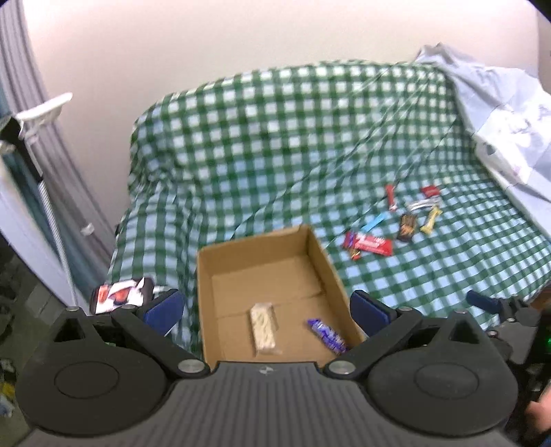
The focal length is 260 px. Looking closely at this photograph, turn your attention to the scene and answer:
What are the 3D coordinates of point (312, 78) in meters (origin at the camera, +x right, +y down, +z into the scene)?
(0.137, -0.465, 0.683)

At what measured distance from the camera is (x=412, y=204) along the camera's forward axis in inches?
29.92

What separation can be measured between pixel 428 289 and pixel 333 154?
492 mm

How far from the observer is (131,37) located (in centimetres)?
58.6

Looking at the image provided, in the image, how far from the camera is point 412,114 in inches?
29.43

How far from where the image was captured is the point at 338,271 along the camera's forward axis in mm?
639

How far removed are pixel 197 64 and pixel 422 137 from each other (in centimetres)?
84.1

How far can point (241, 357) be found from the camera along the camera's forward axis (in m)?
0.48

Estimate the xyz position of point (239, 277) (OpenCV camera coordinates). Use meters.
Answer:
(-0.073, 0.120, 0.634)

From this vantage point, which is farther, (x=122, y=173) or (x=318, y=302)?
(x=122, y=173)

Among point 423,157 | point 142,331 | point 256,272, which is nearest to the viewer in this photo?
point 142,331

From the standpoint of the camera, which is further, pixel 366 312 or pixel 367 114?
pixel 367 114

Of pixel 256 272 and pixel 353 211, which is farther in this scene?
pixel 353 211

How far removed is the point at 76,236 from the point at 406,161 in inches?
48.20

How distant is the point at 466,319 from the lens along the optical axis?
7.2 cm

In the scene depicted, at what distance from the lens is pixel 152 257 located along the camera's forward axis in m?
0.56

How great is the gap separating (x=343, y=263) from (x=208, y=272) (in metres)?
0.35

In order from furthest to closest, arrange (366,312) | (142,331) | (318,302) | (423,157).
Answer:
1. (423,157)
2. (318,302)
3. (366,312)
4. (142,331)

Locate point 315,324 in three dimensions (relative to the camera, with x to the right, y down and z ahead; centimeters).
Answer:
(9.6, 19.3, 49.2)

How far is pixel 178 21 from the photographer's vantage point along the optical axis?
0.59 meters

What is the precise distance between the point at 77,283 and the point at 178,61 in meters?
0.91

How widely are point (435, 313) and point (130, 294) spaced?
0.68 metres

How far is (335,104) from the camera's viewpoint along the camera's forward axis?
72.1 cm
